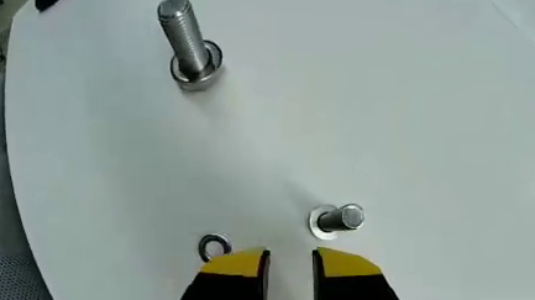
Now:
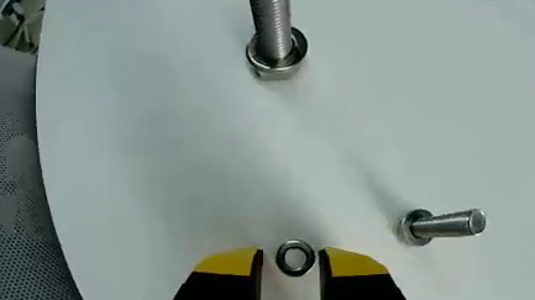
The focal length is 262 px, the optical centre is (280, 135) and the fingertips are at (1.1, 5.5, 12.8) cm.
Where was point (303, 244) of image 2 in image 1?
[222, 238]
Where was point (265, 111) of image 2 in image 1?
[189, 120]
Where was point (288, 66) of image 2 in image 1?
[206, 77]
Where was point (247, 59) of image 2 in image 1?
[171, 74]
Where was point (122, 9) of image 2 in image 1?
[77, 28]
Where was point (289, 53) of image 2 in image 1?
[206, 66]
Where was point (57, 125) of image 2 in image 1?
[25, 138]
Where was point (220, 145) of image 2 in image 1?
[151, 152]
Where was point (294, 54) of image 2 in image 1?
[210, 66]
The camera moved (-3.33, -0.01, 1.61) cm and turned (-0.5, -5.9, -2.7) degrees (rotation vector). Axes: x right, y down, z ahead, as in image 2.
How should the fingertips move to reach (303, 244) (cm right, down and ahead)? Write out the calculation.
Match in image 1: (222, 238)
Lens distortion: too large to triangulate
Depth ≈ 12.4 cm
Right of the camera ≈ 1.2 cm
Down from the camera ≈ 5.5 cm
Offset = (right, down, depth) − fingertips = (1.2, 5.5, 12.4) − (1.1, 5.5, 12.8) = (0.1, 0.0, -0.4) cm
Between the fingers? yes
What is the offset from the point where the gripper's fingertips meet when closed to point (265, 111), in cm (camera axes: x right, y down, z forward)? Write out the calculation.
Match in image 1: (189, 120)
Lens distortion: too large to triangulate
Depth ≈ 15.2 cm
Right of the camera = (x − centre x) × depth ÷ focal length = (265 − 280) × 15.2 ÷ 262 = -0.9 cm
Down from the camera = (y − centre y) × depth ÷ focal length = (111 − 135) × 15.2 ÷ 262 = -1.4 cm
Offset = (right, down, depth) − fingertips = (-0.9, -1.4, 15.2) − (1.1, 5.5, 12.8) = (-2.0, -6.9, 2.4) cm
Between the fingers? no
